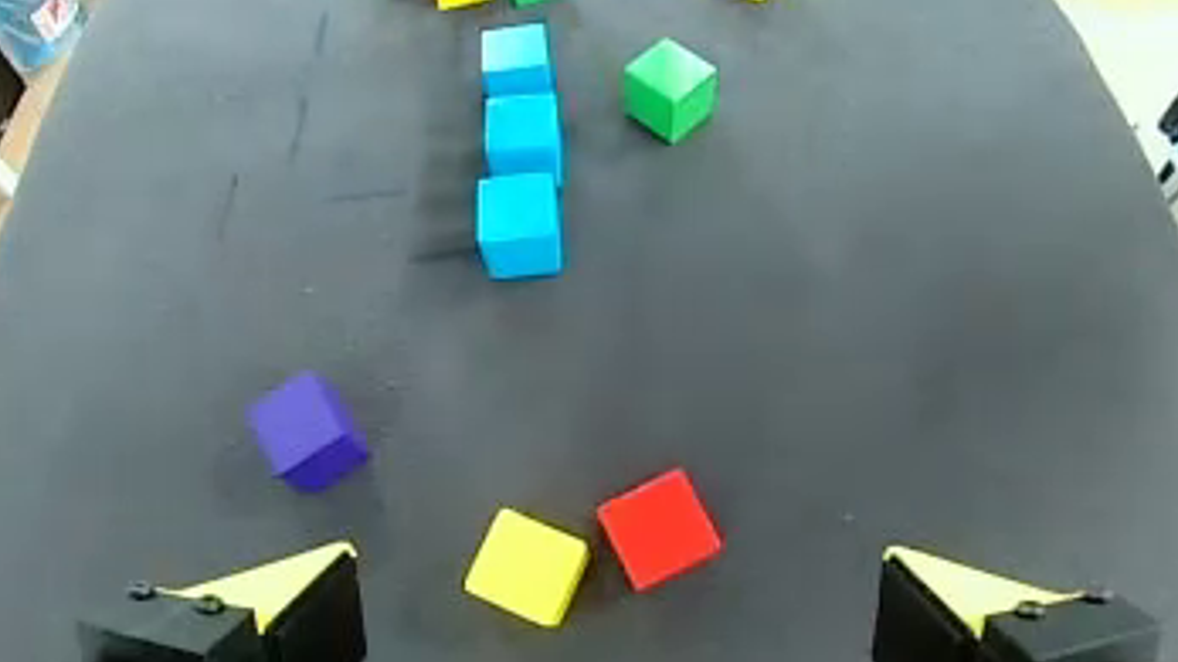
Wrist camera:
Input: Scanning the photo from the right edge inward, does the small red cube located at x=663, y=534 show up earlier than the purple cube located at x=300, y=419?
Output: Yes.
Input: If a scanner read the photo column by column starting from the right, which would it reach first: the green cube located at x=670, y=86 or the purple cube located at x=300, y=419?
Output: The green cube.
